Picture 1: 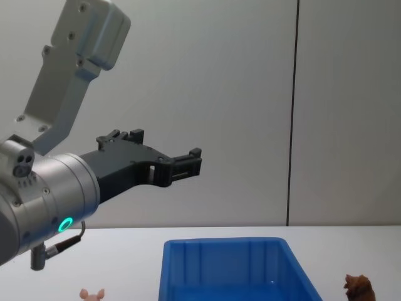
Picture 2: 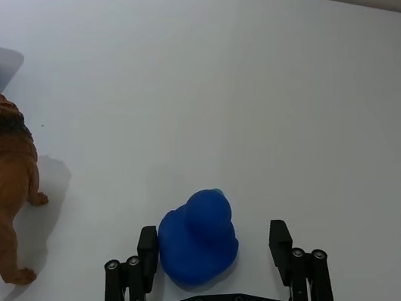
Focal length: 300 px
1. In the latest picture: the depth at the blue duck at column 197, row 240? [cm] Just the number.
15.6
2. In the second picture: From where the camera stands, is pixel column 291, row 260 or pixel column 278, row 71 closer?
pixel column 291, row 260
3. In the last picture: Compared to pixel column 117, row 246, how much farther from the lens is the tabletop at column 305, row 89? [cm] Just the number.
10.8
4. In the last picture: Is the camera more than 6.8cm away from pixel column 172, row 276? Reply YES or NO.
YES
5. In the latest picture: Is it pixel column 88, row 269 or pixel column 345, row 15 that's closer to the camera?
pixel column 88, row 269
